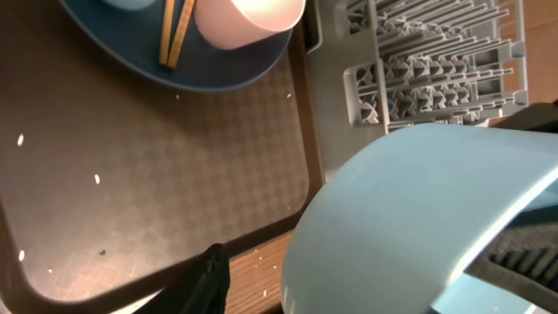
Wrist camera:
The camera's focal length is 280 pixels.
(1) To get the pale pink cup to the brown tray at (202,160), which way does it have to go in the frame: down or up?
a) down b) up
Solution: a) down
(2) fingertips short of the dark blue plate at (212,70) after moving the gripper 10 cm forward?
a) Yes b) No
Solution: a) Yes
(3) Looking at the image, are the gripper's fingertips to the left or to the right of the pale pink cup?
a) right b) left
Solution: a) right
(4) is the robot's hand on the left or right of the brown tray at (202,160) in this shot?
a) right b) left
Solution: a) right
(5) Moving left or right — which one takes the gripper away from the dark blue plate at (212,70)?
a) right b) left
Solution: a) right
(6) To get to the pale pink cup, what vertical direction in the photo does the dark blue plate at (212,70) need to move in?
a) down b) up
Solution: b) up
